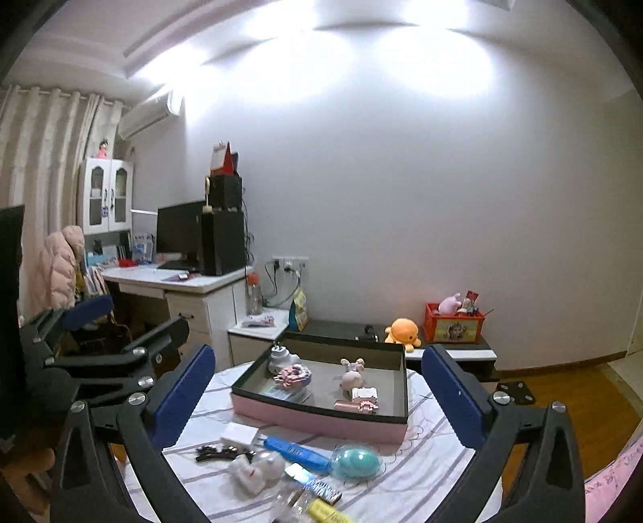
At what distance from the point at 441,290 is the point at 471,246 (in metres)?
0.326

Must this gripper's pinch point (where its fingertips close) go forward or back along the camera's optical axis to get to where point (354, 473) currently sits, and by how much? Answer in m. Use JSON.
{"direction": "forward", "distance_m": 0.104}

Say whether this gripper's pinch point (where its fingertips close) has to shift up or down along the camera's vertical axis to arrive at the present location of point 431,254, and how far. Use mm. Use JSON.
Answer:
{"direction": "up", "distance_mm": 161}

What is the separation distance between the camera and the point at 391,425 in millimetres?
285

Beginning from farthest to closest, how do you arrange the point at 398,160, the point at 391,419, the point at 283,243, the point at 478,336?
the point at 283,243, the point at 398,160, the point at 478,336, the point at 391,419

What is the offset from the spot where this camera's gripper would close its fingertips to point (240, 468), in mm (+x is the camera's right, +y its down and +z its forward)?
(-88, 184, 81)

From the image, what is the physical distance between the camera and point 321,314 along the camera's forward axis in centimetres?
154.7

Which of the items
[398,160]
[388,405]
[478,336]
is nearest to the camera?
[388,405]

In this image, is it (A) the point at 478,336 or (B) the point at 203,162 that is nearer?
(A) the point at 478,336

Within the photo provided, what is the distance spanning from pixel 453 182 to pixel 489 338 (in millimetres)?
1011

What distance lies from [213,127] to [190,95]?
53.3 cm

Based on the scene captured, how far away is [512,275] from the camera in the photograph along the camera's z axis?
1.183 meters

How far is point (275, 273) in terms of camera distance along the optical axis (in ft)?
5.101

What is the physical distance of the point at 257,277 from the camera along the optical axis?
149.4 cm

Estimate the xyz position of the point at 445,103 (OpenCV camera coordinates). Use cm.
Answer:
(79.2, -105.4, 108.3)

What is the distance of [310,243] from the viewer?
1.476m

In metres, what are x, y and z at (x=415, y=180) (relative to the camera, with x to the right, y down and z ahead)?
(0.560, -0.537, 1.250)

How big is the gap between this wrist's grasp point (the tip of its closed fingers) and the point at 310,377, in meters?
0.300

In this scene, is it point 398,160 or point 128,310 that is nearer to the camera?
point 398,160

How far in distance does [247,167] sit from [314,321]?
109.6cm

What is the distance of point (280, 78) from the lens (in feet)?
4.251

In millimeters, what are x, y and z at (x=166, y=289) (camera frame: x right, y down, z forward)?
(-808, 73, 1168)

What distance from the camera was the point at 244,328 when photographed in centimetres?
132.8

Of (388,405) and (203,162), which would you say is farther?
(203,162)

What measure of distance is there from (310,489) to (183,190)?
200.3cm

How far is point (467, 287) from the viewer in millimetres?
1280

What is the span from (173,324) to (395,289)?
138.4 centimetres
